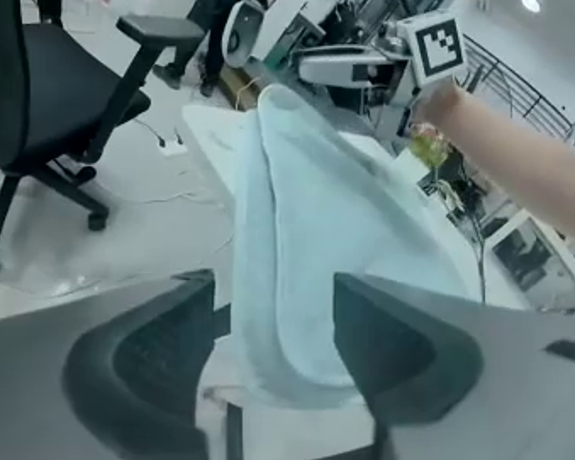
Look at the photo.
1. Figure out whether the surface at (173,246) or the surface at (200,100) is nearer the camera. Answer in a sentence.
Between the surface at (200,100) and the surface at (173,246), the lens is nearest to the surface at (173,246).
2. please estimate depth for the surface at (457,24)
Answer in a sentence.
The estimated depth of the surface at (457,24) from the camera is 181mm.
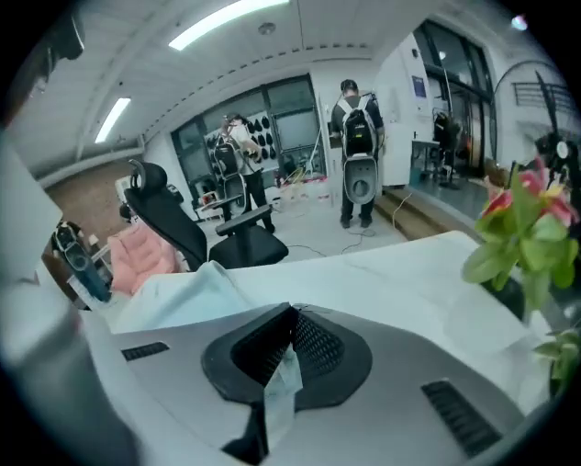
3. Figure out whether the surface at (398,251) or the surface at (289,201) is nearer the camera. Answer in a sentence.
Between the surface at (289,201) and the surface at (398,251), the lens is nearest to the surface at (398,251).
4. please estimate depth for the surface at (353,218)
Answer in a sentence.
The estimated depth of the surface at (353,218) from the camera is 1820mm.
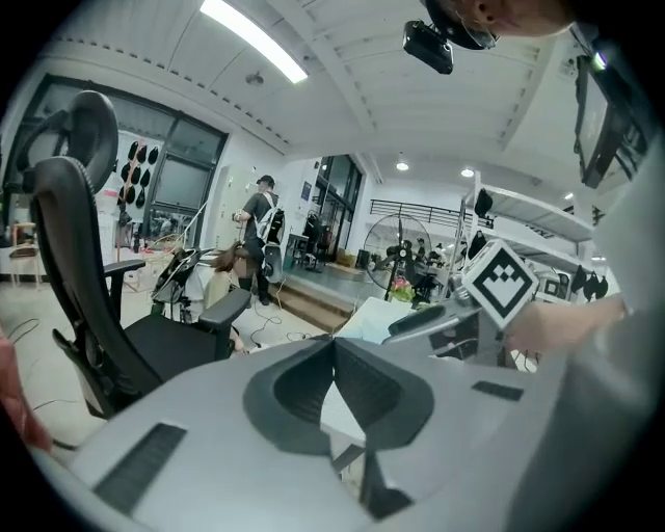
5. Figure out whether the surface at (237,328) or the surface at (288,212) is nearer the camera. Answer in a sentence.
Between the surface at (288,212) and the surface at (237,328), the lens is nearest to the surface at (237,328).
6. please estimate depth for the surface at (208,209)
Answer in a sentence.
The estimated depth of the surface at (208,209) from the camera is 2072mm.
